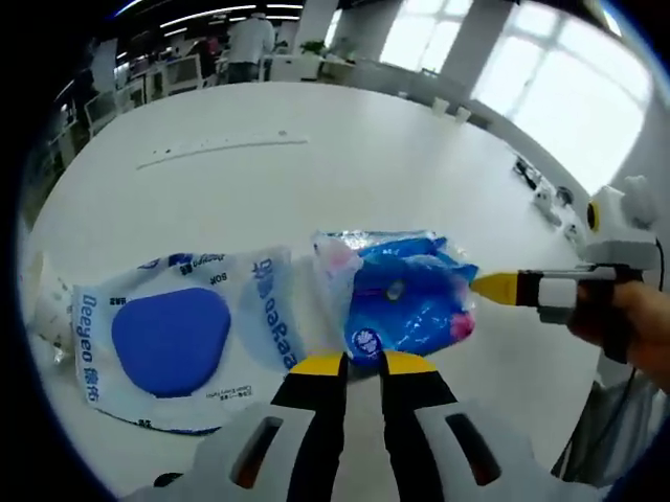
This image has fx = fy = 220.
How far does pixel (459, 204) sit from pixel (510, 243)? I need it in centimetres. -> Approximately 10.8 cm
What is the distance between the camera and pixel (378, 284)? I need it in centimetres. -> Approximately 15.4 cm
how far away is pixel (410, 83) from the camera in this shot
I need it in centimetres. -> Approximately 152.8 cm
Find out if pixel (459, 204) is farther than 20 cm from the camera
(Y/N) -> Y
